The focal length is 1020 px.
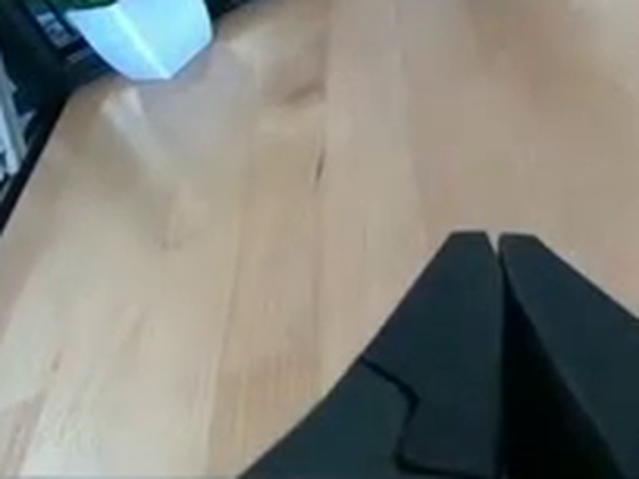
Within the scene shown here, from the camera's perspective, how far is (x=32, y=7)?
78.4 centimetres

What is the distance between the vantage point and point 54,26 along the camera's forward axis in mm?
791

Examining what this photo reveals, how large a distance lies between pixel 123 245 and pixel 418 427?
1.654ft

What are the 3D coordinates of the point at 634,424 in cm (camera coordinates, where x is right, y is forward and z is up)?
(2.1, 6.7, -1.2)

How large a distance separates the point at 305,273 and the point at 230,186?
11.7 centimetres

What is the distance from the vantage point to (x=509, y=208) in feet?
1.326

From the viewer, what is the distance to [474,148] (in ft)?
1.474

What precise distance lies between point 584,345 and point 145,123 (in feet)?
2.030

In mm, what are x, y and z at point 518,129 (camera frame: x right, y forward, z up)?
(88, 442, 48)

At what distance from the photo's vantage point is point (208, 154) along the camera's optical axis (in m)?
0.592

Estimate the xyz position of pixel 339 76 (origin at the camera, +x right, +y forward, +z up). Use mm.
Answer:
(12, 580, 94)

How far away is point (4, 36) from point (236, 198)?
0.339 metres

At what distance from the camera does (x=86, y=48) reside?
805mm

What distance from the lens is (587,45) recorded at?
467 mm

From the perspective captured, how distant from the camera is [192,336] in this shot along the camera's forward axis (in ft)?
1.488

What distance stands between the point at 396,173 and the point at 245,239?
0.081 m

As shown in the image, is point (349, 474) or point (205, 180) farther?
point (205, 180)

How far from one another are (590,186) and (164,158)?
1.004 feet

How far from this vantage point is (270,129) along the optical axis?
572mm
